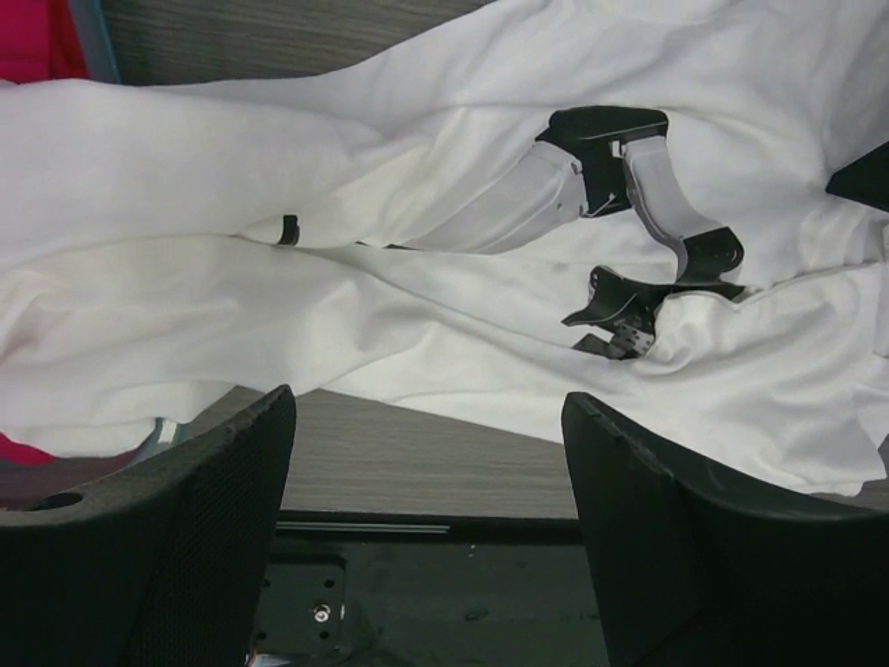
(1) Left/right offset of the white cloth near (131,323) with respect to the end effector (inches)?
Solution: 5.0 to the left
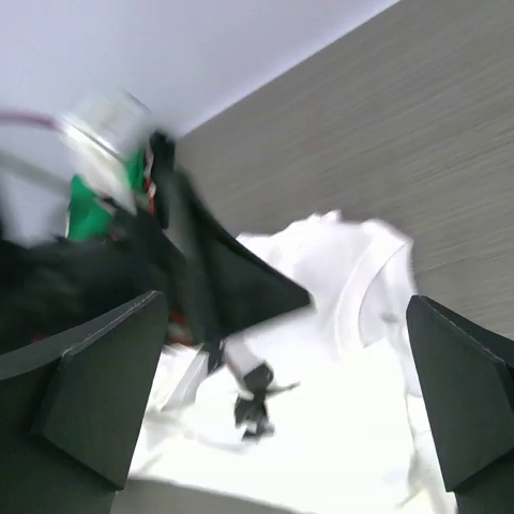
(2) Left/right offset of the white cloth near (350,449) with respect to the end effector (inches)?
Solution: 2.5 to the right
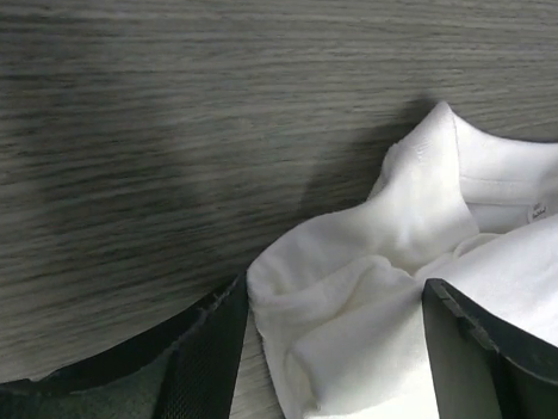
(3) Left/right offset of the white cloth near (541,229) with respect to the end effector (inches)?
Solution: 3.2 to the right
